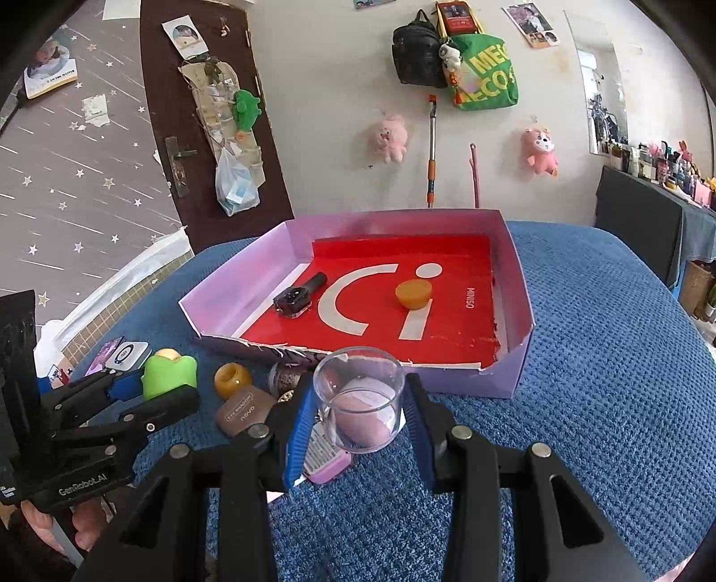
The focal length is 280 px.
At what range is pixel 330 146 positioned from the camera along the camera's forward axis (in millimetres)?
1290

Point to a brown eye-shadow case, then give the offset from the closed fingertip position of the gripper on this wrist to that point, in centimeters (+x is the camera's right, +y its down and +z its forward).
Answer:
(244, 414), offset (-8.8, 4.2, 5.5)

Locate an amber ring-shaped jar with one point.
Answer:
(232, 380)

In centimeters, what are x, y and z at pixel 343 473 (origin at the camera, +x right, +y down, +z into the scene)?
(-0.9, 10.4, 15.3)

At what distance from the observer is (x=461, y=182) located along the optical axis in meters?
1.22

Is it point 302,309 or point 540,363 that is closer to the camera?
point 540,363

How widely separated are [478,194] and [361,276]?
1.08 meters

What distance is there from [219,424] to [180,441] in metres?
0.06

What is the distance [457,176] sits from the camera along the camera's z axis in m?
1.21

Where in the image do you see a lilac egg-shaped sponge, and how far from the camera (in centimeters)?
(362, 417), 9.7 centimeters

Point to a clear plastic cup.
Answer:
(358, 381)

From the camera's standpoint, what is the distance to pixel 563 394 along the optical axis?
15.6 cm

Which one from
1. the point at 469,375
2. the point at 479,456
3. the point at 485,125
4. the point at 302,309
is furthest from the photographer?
the point at 485,125

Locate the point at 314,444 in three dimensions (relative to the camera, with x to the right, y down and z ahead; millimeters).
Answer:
(-28, 83, 155)

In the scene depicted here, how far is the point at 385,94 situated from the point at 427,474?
1.48 meters

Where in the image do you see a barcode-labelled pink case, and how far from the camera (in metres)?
[324,456], 0.147 metres

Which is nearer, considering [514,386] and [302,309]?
[514,386]

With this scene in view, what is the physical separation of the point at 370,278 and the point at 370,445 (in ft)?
0.82

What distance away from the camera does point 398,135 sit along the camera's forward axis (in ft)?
3.59

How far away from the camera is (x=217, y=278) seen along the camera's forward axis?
29.6 centimetres

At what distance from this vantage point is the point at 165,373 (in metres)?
0.14

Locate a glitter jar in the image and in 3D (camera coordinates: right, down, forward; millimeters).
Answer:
(286, 378), at (-56, 52, 201)

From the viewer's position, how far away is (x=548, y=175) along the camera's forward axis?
1027 mm
